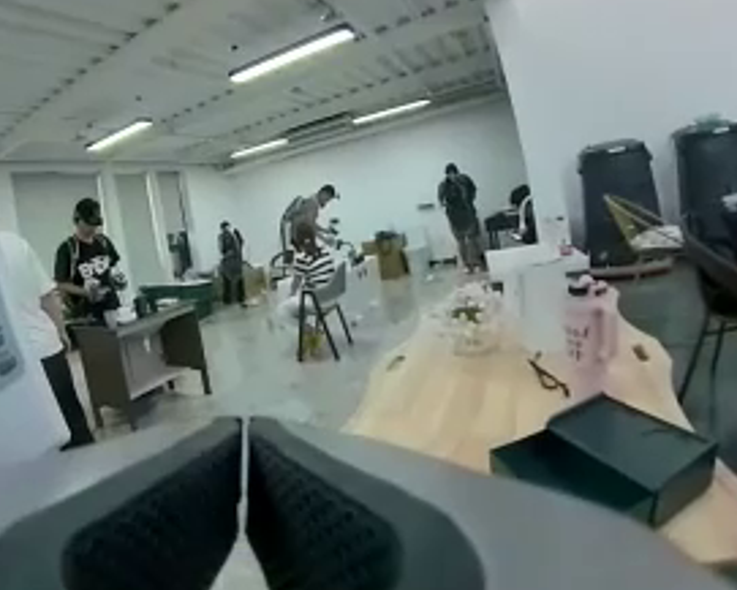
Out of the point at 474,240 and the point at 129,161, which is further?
the point at 474,240

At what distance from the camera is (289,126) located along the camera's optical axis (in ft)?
15.399

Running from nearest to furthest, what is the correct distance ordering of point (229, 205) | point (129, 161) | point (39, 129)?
point (39, 129) < point (129, 161) < point (229, 205)

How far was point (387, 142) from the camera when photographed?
513.6cm

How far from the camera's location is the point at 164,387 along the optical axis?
126.84 inches

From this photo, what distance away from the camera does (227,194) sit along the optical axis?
5.062m

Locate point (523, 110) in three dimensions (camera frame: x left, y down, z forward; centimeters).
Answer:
(-135.8, -147.2, 328.2)

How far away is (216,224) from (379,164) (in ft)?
7.465

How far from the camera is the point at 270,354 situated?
3.873m

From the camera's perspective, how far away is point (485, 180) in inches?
208.89

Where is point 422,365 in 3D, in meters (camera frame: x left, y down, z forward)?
(-0.165, 0.212, 1.292)

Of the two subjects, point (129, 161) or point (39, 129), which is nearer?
point (39, 129)

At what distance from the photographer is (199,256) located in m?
4.907

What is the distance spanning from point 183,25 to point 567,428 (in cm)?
305.1

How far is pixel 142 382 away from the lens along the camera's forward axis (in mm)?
2726

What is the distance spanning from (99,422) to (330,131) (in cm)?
413.3

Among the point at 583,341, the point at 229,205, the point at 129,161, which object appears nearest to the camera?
the point at 583,341

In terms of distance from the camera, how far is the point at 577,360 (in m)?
0.848

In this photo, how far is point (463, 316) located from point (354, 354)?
251.6 centimetres

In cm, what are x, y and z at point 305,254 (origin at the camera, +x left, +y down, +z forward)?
(53.6, -35.1, 357.8)

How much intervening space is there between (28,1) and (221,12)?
51.52 inches

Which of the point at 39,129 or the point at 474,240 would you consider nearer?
the point at 39,129

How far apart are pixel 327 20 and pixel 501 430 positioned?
3489 mm
